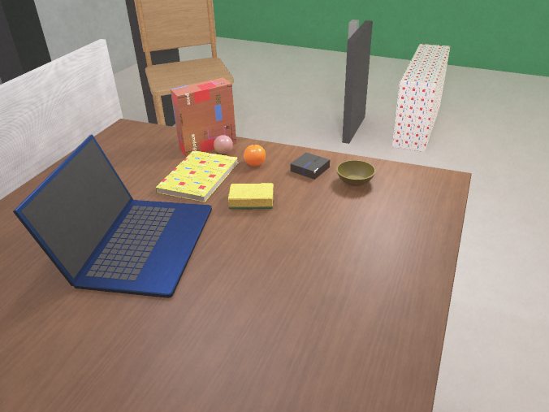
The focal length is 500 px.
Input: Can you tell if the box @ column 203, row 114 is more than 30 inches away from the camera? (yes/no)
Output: Yes.
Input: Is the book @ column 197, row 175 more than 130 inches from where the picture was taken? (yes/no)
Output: No.
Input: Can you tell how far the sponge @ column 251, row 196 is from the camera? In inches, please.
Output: 48.9 inches.
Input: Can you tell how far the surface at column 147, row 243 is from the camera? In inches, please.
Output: 44.5 inches.
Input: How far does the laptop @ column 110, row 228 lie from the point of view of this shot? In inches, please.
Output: 46.1 inches.
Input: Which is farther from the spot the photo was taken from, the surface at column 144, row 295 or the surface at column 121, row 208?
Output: The surface at column 121, row 208.
